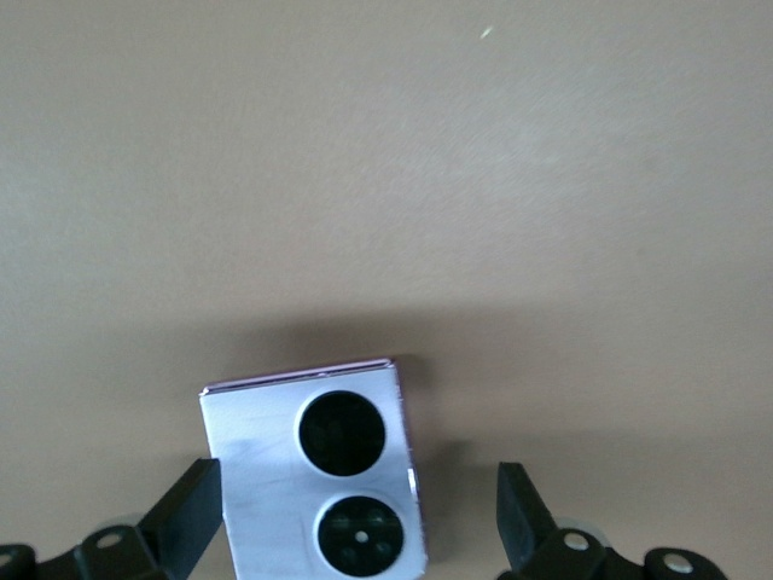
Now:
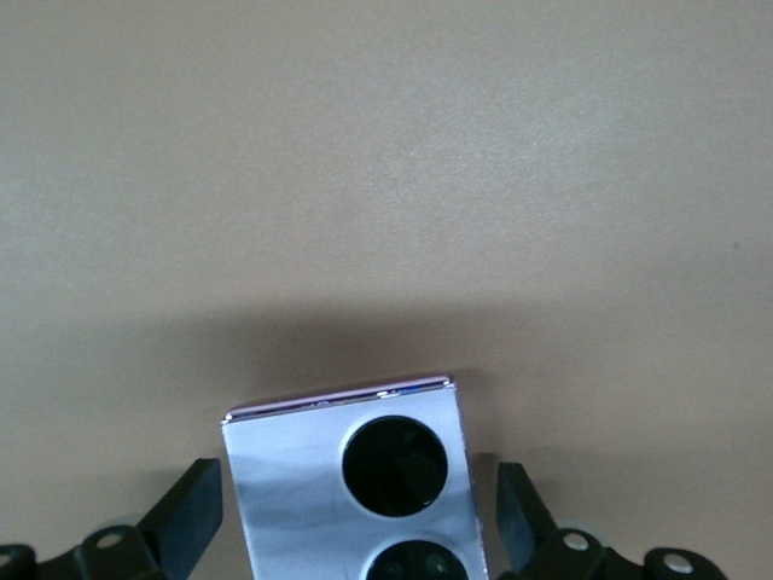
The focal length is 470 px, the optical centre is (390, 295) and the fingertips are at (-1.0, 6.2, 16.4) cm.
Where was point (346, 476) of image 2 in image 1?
[302, 440]
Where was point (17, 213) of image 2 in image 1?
[31, 216]
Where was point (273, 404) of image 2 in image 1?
[242, 380]
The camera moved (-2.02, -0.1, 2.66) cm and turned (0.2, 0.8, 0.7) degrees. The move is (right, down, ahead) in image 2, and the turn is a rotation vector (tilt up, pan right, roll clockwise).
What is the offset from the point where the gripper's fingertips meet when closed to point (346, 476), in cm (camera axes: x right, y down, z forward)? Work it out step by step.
Match in image 1: (302, 440)
Lens distortion: small
Without the rotation = (302, 440) rotated by (-0.2, -0.8, -0.7) degrees = (297, 443)
Disparity in x = 297 - 346 = -49 px
Pixels from centre = 297 - 390 = -93 px
Depth = (focal length * move right - pixels from centre * move ahead) / disparity = (470 * (-2.02) - (-93) * 2.66) / (-49) = (-949.4 - (-247.38)) / (-49) = -702.02 / (-49) = 14.3 cm
Right of the camera = (x - centre x) * depth / focal length = (346 - 390) * 14.3 / 470 = -1.3 cm
Down from the camera = (y - centre y) * depth / focal length = (476 - 295) * 14.3 / 470 = 5.5 cm
Offset = (right, down, depth) - fingertips = (-1.3, 5.5, 14.3) - (-1.0, 6.2, 16.4) = (-0.3, -0.7, -2.1) cm
Between the fingers? yes
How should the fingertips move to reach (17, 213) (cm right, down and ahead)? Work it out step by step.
Match in image 1: (31, 216)
Lens distortion: small
Without the rotation = (31, 216) rotated by (-0.2, -0.8, -0.7) degrees = (20, 221)
Disparity in y = 221 - 213 = 8 px, too small to triangulate
Depth by eye: about 15.3 cm
Right of the camera: about -12.3 cm
Down from the camera: about -2.7 cm
Offset = (right, down, depth) - fingertips = (-12.3, -2.7, 15.3) - (-1.0, 6.2, 16.4) = (-11.3, -8.9, -1.1) cm
Between the fingers? no
